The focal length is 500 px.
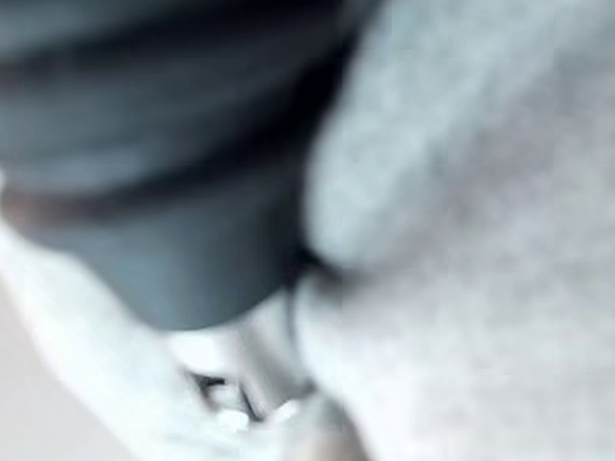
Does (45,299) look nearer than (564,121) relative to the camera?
No

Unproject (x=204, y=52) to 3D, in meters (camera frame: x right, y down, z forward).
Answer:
(-0.011, -0.019, 0.054)

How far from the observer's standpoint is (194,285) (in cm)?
7.0

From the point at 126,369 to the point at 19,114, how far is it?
2.49 inches

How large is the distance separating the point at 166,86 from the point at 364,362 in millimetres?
44

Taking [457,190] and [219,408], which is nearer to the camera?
[457,190]

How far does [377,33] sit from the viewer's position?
0.217ft

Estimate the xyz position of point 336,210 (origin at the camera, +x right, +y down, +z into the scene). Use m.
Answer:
(0.004, -0.003, 0.072)

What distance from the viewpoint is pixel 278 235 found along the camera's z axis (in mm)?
71

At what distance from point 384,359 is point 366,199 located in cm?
2.2

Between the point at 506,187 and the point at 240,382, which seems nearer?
the point at 506,187

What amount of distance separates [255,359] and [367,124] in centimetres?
4.2

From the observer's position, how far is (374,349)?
68mm

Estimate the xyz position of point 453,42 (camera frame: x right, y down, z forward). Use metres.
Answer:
(0.018, -0.023, 0.062)

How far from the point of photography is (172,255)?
0.214 feet

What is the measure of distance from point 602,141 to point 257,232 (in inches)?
1.69

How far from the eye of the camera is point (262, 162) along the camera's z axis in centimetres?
6.3

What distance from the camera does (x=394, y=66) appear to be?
6.5cm

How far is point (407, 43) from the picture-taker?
0.07m

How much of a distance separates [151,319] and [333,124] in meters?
0.04

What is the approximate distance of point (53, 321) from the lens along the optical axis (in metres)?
0.10
